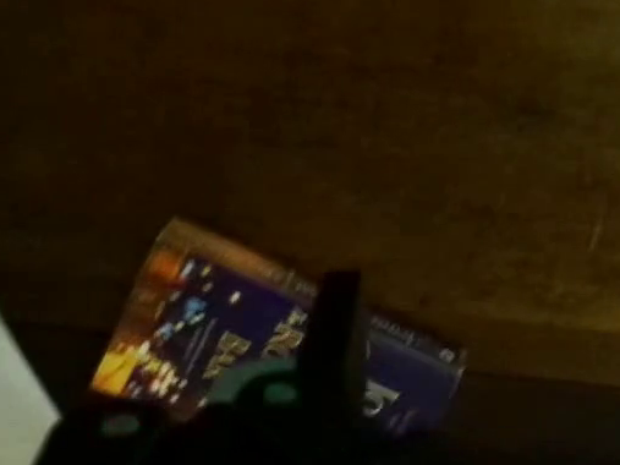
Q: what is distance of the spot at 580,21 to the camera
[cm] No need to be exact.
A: 47 centimetres
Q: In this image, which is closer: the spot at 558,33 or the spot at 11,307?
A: the spot at 558,33
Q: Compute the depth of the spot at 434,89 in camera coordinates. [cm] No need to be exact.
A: 50 centimetres
